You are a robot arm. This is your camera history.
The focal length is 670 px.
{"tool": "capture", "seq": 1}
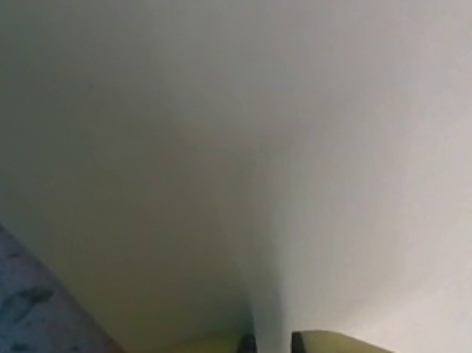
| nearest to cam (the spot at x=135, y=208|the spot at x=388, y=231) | the spot at x=135, y=208 |
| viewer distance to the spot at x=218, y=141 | 76 mm |
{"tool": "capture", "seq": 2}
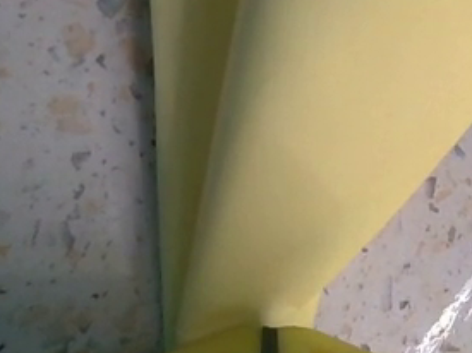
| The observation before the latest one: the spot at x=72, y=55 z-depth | 64 mm |
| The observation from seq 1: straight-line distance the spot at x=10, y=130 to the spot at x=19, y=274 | 17 mm |
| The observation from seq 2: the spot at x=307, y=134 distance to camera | 83 mm |
